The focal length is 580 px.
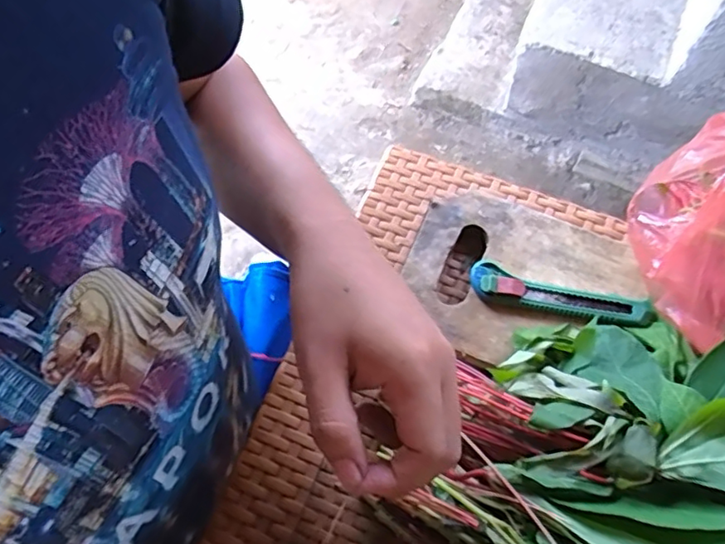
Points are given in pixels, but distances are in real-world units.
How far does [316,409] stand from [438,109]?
1.426 m

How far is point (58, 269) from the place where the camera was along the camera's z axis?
216 millimetres

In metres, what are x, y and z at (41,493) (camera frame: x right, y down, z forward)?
(-0.133, 0.092, 0.241)

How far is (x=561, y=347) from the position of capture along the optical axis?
446 millimetres

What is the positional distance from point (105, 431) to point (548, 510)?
247 mm

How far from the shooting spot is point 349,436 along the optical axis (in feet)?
0.932

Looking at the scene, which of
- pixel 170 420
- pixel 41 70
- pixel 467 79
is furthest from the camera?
pixel 467 79

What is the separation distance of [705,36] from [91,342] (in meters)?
1.310

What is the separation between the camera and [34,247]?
20.6cm

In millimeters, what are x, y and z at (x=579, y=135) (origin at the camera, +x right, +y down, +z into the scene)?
(548, -345, 1468)

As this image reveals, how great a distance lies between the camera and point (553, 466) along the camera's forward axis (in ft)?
1.174

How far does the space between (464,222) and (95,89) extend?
0.348 meters

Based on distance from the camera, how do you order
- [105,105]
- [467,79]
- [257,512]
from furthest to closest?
[467,79]
[257,512]
[105,105]

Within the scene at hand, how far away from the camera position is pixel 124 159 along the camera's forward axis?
23.6 centimetres

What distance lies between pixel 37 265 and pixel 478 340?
33.4 cm

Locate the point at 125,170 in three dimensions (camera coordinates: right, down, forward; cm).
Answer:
(-9.7, -4.1, 23.7)

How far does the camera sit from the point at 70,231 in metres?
0.217

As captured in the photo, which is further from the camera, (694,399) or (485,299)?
(485,299)

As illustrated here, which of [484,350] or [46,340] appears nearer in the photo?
[46,340]

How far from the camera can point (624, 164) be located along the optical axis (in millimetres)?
1477

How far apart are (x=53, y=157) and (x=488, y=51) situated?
5.283 ft

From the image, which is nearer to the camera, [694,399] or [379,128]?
[694,399]

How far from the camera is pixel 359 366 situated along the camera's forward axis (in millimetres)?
293
